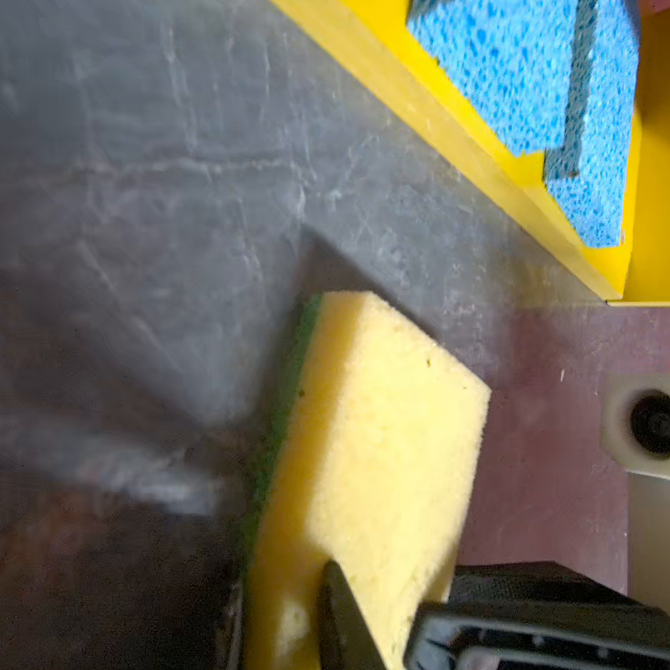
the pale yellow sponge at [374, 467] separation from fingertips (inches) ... 1.2
